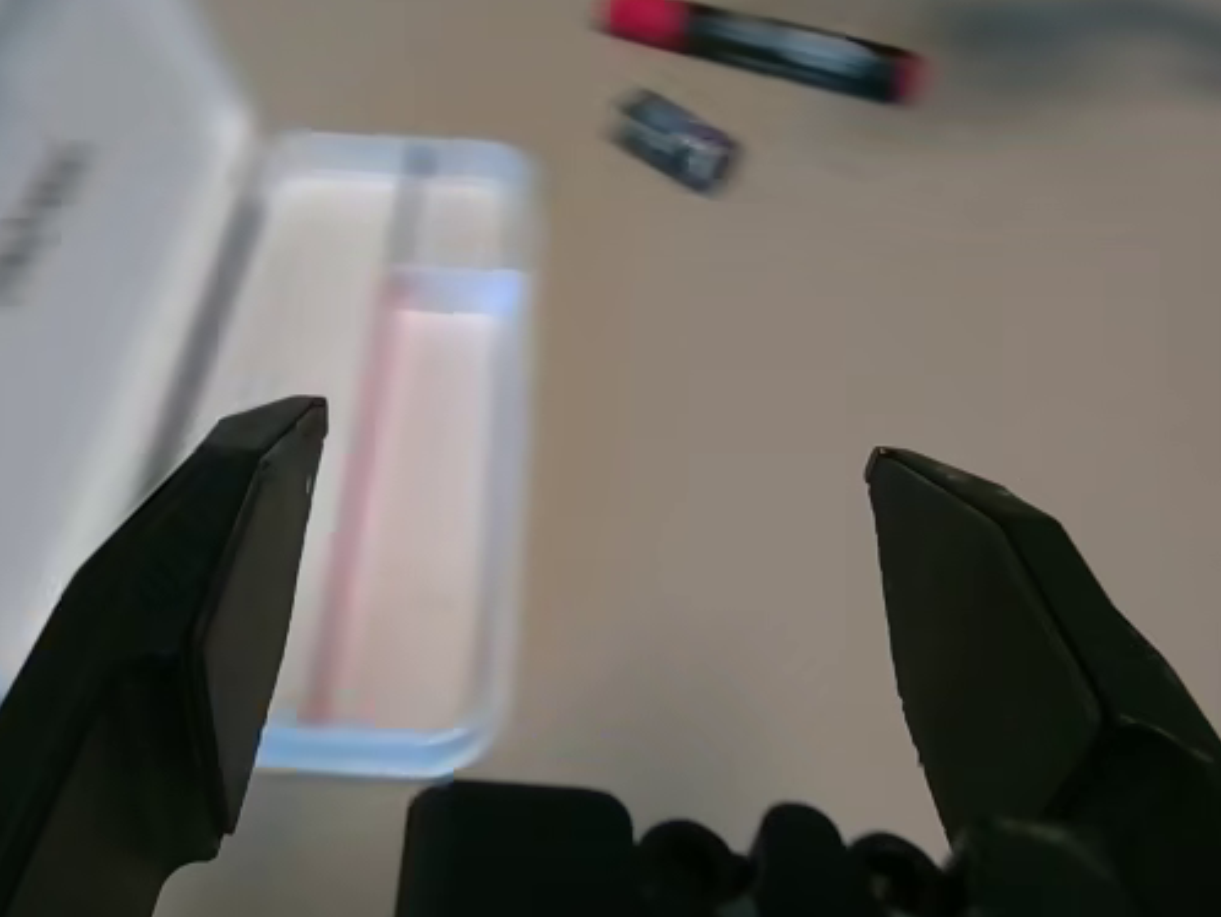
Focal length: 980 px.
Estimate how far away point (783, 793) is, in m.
0.185
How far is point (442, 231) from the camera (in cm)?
30.1
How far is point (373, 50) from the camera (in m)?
0.368
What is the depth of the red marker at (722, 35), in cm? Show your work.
True size ≈ 12.5 cm
Edge pixels: (599, 7), (919, 81)
Size in pixels = √((919 − 599)² + (81 − 7)²) = 328 px
Depth = focal length × true size ÷ size in pixels = 980 × 12.5 ÷ 328 = 37.3 cm
